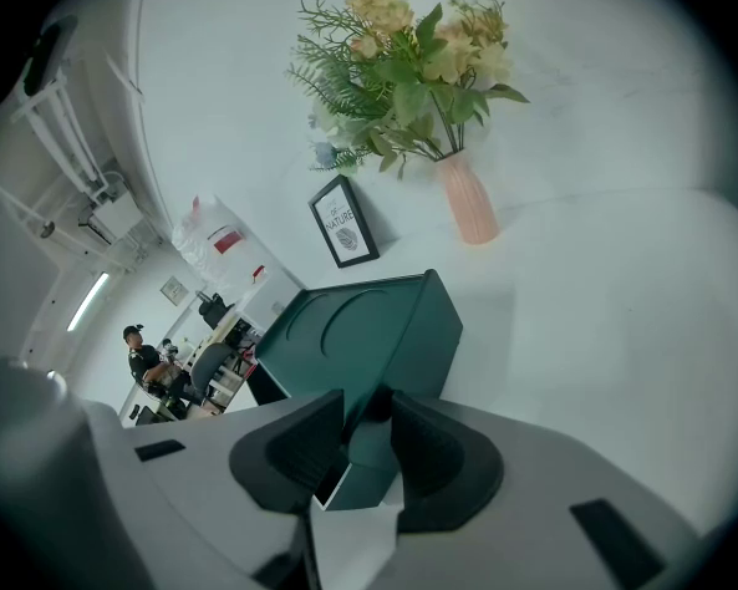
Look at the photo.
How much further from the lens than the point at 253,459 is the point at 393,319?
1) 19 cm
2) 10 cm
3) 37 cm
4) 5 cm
2
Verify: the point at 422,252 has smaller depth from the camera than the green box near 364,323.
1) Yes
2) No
2
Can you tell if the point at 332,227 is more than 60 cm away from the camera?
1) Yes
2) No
2
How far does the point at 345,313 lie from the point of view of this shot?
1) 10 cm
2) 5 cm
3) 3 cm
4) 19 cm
4
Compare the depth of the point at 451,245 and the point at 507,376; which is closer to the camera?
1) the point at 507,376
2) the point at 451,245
1
